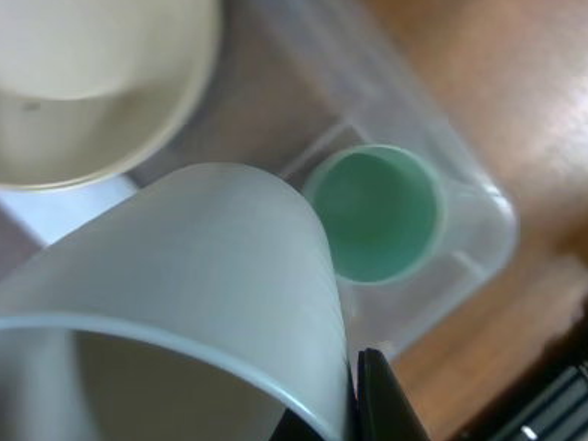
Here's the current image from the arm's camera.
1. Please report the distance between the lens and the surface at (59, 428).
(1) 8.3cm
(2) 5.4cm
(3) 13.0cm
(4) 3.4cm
3
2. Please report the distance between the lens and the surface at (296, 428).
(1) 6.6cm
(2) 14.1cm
1
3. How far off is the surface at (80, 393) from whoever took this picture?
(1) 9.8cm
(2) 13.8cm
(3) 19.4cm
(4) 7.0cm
2
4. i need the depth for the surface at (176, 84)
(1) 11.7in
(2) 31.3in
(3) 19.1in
1
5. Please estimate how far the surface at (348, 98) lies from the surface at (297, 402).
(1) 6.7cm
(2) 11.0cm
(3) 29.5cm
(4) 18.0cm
3
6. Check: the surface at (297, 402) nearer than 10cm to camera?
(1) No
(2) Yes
2
